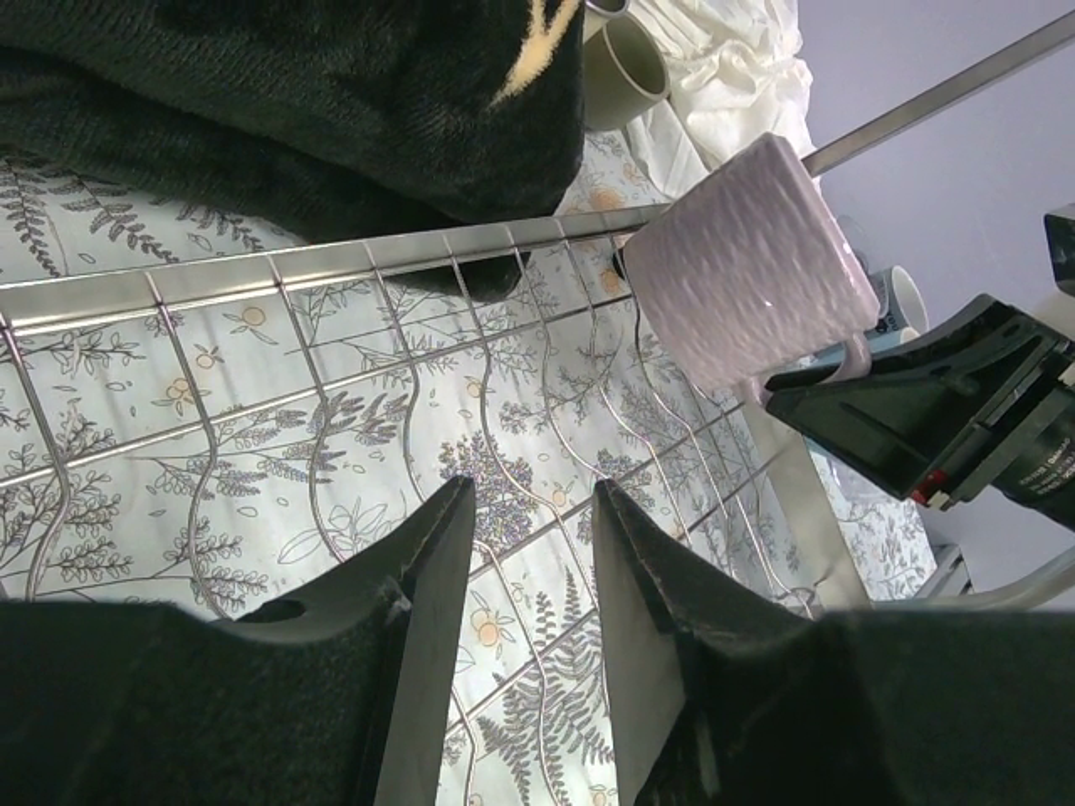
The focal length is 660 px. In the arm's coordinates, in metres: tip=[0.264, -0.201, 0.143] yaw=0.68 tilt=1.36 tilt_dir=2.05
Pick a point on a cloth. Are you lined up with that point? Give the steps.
Cloth: pixel (338, 121)
Going straight down, the gripper lands at: (289, 570)
Gap right in the image ≈ -0.039 m, ignoring height (the point only appears right of the landing spot because of the viewpoint)
Gap up in the image ≈ 0.127 m
Image right, in the arm's axes = (cos(yaw), sin(yaw)) = (cos(0.68), sin(0.68)) = (0.778, 0.629)
Image up, in the arm's axes = (-sin(yaw), cos(yaw)) = (-0.629, 0.778)
Move = gap right × image right + gap up × image up = -0.039 × (0.778, 0.629) + 0.127 × (-0.629, 0.778) = (-0.110, 0.074) m
Goal = tip + move = (0.264, -0.201) + (-0.110, 0.074) = (0.154, -0.127) m
Distance to move = √((-0.110)² + 0.074²) = 0.133 m
Lined up (within 0.02 m)? 0.133 ≥ 0.02, so no
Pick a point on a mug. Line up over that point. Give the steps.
Mug: pixel (748, 281)
Going straight down, the gripper lands at: (289, 570)
Gap right in the image ≈ 0.133 m
Gap up in the image ≈ 0.123 m
Image right, in the arm's axes = (cos(yaw), sin(yaw)) = (cos(0.68), sin(0.68)) = (0.778, 0.629)
Image up, in the arm's axes = (-sin(yaw), cos(yaw)) = (-0.629, 0.778)
Move = gap right × image right + gap up × image up = 0.133 × (0.778, 0.629) + 0.123 × (-0.629, 0.778) = (0.026, 0.179) m
Goal = tip + move = (0.264, -0.201) + (0.026, 0.179) = (0.290, -0.022) m
Distance to move = √(0.026² + 0.179²) = 0.181 m
Lined up before the move (within 0.02 m)? 0.181 ≥ 0.02, so no
